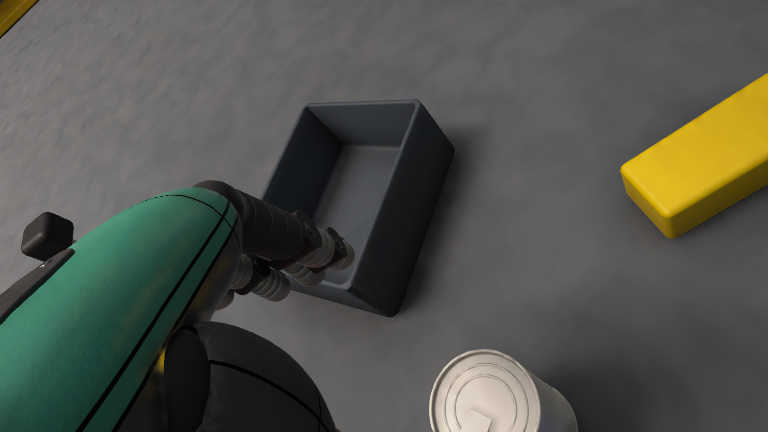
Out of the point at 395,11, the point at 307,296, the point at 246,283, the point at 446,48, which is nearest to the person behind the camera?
the point at 246,283

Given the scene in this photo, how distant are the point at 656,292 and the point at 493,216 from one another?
13.4 cm

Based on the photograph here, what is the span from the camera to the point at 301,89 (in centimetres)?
64.6

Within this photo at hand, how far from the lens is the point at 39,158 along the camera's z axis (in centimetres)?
100.8

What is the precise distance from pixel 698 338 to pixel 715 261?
0.052 meters

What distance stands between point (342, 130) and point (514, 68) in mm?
178

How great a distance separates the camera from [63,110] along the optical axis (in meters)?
1.060

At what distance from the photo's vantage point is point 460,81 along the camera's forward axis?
1.669 ft

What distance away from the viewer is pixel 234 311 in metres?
0.528

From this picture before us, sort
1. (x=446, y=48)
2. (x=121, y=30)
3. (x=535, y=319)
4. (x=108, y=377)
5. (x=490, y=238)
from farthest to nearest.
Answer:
(x=121, y=30) > (x=446, y=48) > (x=490, y=238) > (x=535, y=319) > (x=108, y=377)

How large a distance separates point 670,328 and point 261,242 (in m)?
0.280

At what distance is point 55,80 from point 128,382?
136.0 centimetres

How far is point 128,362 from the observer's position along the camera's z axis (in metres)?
0.080

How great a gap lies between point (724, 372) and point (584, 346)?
78 millimetres

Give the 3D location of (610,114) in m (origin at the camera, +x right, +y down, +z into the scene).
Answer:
(0.182, -0.082, 0.407)

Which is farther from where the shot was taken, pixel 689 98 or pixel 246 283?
pixel 689 98

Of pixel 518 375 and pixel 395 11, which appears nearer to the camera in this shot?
pixel 518 375

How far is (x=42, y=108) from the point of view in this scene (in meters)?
1.136

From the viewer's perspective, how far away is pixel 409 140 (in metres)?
0.407

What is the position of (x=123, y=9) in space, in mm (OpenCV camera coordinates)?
(-594, -471, 1155)

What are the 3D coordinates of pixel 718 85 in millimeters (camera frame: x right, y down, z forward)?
(246, -96, 373)

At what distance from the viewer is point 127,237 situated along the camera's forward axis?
103mm
